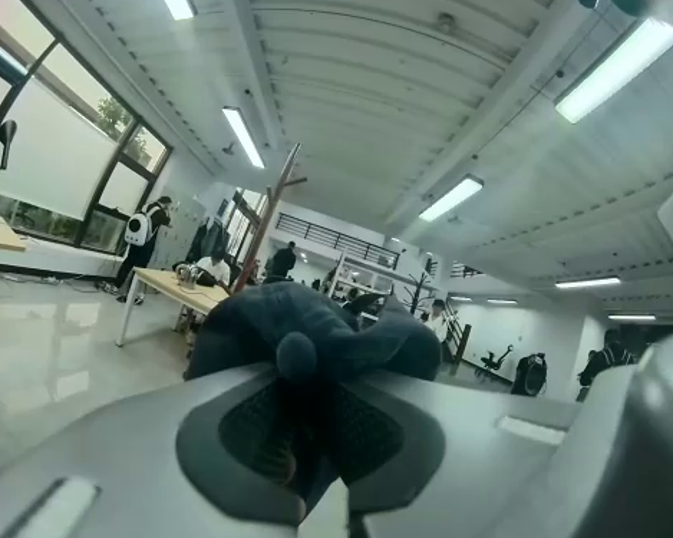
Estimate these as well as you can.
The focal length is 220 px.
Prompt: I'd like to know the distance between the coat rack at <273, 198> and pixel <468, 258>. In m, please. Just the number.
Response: 4.49

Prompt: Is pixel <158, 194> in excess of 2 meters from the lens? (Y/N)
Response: Y

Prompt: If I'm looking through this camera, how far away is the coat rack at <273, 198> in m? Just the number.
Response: 0.78

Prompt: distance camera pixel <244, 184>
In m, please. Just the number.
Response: 4.05

